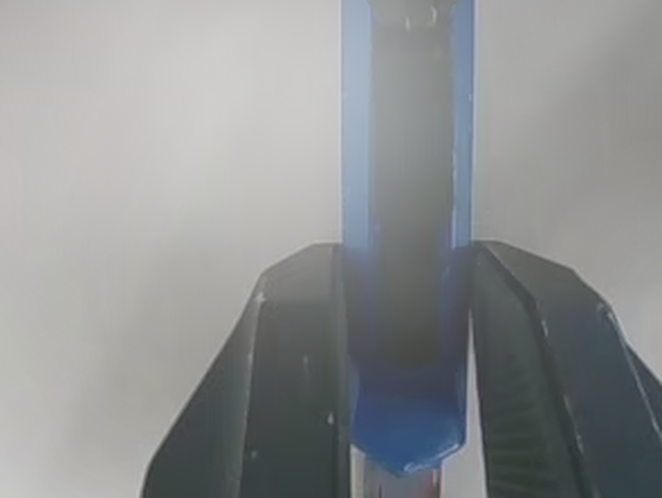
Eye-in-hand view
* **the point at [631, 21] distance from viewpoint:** 4.1 in
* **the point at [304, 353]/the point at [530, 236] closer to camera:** the point at [304, 353]
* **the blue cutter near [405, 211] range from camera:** 3.8 in
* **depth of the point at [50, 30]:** 4.2 in
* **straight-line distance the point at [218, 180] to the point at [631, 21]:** 2.0 in
